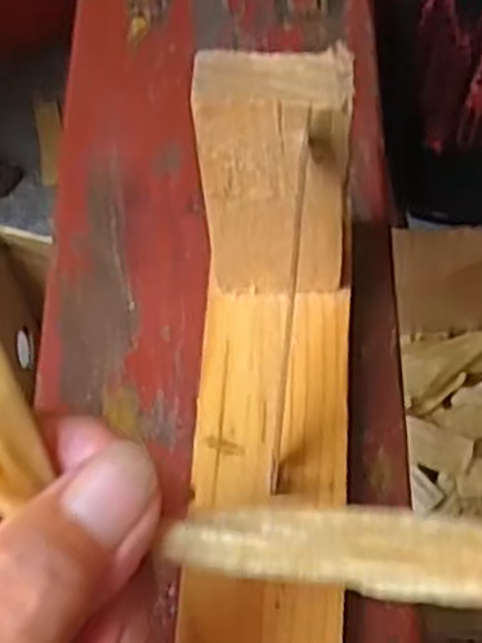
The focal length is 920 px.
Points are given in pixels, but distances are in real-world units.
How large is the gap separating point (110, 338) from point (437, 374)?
12.09 inches

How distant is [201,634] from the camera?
0.237 metres

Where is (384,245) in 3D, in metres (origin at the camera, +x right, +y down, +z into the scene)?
(0.050, -0.025, 0.326)

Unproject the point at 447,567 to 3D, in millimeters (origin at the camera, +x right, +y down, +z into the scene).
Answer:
(40, 47, 172)

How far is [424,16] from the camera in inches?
18.29

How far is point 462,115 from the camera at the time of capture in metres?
0.473

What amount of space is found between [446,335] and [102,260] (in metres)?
0.339

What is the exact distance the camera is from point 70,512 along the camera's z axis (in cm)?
15.5

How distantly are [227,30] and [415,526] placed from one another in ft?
0.852

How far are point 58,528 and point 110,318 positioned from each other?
166mm

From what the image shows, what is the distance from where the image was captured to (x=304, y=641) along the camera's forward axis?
0.767 feet

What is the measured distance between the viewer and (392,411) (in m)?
0.290

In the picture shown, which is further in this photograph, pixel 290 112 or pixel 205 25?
pixel 205 25

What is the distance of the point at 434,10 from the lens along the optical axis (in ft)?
1.497

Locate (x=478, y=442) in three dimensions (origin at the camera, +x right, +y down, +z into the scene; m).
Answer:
(0.146, 0.075, 0.558)

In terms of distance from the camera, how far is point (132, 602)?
169 mm

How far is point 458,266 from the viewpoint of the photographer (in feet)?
1.783

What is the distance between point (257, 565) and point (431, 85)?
0.355 m

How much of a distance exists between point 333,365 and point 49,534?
0.143 m
